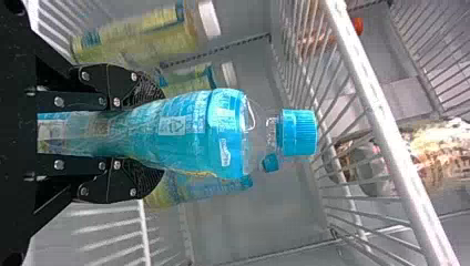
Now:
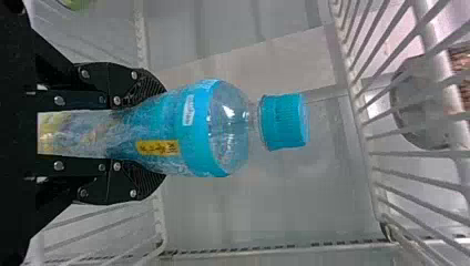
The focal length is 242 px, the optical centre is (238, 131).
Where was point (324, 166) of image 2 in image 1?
[294, 198]
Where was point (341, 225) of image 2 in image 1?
[309, 235]
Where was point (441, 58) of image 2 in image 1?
[331, 149]
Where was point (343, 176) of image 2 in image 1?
[306, 204]
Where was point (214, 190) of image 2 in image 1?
[223, 221]
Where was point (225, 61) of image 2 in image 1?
hidden
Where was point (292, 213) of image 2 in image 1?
[277, 231]
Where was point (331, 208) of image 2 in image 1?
[301, 225]
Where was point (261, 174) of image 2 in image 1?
[255, 207]
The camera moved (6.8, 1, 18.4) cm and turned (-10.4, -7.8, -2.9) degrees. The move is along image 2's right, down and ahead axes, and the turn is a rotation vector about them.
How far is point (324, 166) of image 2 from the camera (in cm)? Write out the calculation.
Match in image 1: (294, 198)
Lens distortion: small
With the camera's turn undone = (294, 198) rotated by (10.4, 7.8, 2.9) degrees = (325, 158)
Disparity in y = 158 - 166 = -8 px, too small to triangulate
Estimated depth ~ 31.3 cm
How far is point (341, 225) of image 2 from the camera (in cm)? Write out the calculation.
Match in image 1: (309, 235)
Lens distortion: small
With the camera's turn undone = (309, 235) rotated by (10.4, 7.8, 2.9) degrees = (337, 194)
Disparity in y = 194 - 225 = -31 px
Pixels from centre = 194 - 131 = 63 px
Depth = (focal length * move down - pixels from centre * move ahead) / disparity = (242 * 1 - 63 * 18.4) / (-31) = (242 - 1159.2) / (-31) = -917.2 / (-31) = 29.6 cm
